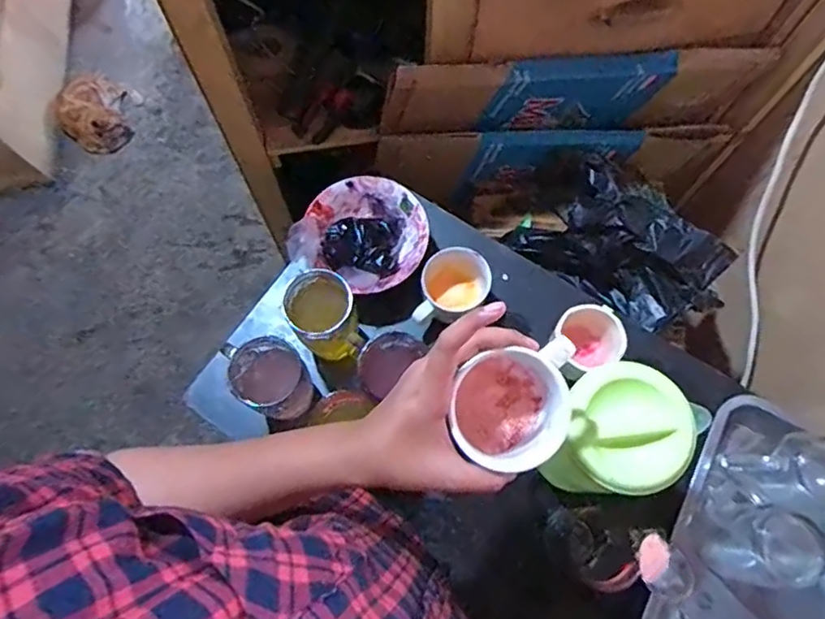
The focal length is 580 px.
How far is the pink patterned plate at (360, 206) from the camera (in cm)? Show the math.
Opposite edges: (301, 230), (429, 230)
Physical size: about 16.4 cm
Apparent size = 429 - 301 = 128 px
Depth = focal length * physical size / apparent size = 580 * 16.4 / 128 = 74.3 cm
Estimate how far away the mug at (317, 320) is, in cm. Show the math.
Opposite edges: (326, 269), (326, 360)
Physical size: about 10.7 cm
Apparent size = 360 - 269 = 91 px
Depth = focal length * physical size / apparent size = 580 * 10.7 / 91 = 68.2 cm
